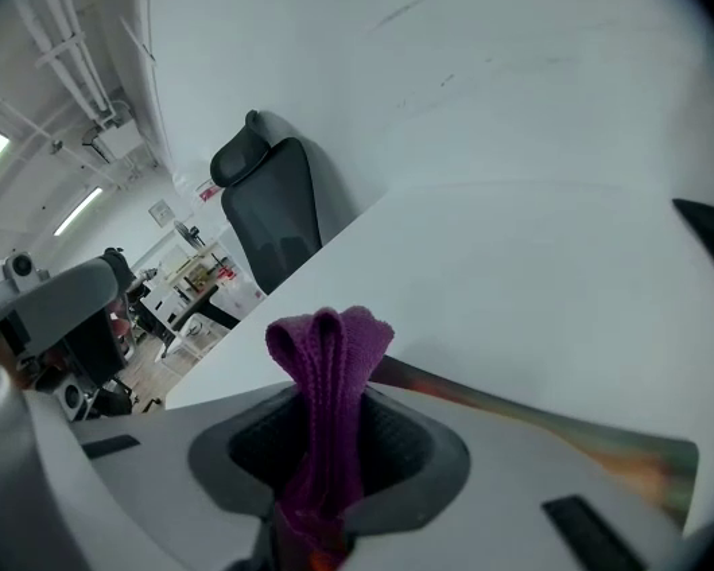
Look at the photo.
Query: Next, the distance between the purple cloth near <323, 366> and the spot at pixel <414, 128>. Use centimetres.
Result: 40.0 cm
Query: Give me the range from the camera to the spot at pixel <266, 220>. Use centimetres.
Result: 66.4 cm
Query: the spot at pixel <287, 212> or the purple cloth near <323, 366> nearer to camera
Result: the purple cloth near <323, 366>
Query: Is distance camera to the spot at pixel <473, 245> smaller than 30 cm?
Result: yep
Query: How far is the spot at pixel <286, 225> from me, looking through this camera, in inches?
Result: 24.8 in
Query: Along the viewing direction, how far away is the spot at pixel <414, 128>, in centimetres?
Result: 30.4 cm
